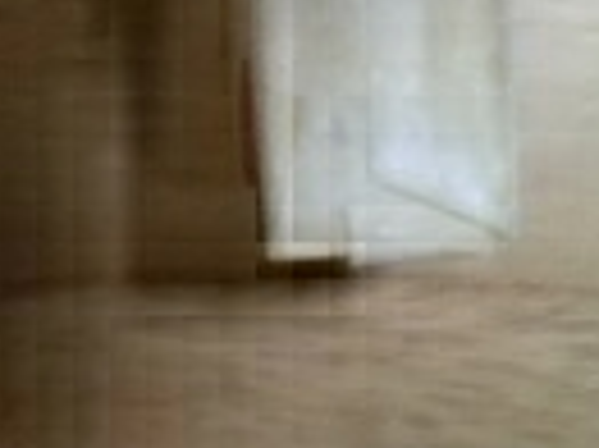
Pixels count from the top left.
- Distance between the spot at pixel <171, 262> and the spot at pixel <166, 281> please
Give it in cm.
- Best guess: 0.3 centimeters.
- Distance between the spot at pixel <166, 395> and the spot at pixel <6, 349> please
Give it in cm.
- Best guess: 2.6 centimeters.
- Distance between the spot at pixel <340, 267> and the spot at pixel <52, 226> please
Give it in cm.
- Best guess: 4.5 centimeters.
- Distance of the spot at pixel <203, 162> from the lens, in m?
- Roughly 0.221 meters from the viewpoint.
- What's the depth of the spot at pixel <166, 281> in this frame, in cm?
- Looks like 22.2 centimeters.
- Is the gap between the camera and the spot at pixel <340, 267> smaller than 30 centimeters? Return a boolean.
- true
